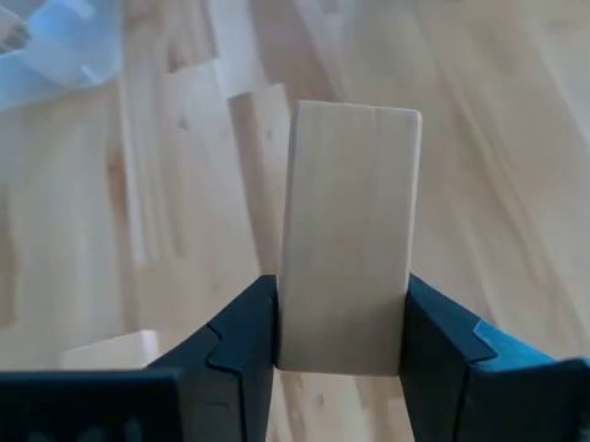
How much farther off is the point at (x=42, y=113) than the point at (x=215, y=238)? A rough figure will do.
Depth difference is 6 cm.
Is distance camera to the plain wood block near (x=347, y=233) smaller than 6 cm?
No.
Quick sanity check: the point at (x=209, y=109) more than 50 cm out from the camera?
No.
At what distance from the camera does the point at (x=365, y=31) appear? A rough figure will do.
Looks like 30 cm.
